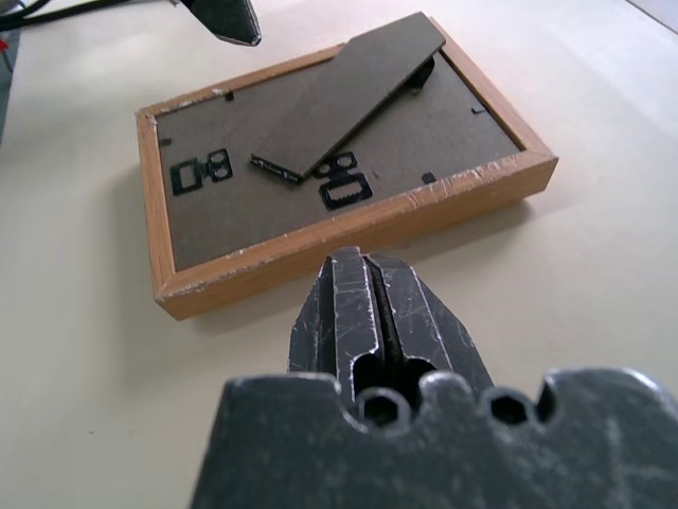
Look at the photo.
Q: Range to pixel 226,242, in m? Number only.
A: 0.179
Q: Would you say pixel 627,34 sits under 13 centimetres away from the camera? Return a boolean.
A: False
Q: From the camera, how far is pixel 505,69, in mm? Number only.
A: 252
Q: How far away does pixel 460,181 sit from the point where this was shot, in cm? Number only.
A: 17.9
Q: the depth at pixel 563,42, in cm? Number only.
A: 26.2
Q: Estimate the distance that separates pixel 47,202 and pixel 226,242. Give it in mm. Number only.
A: 135
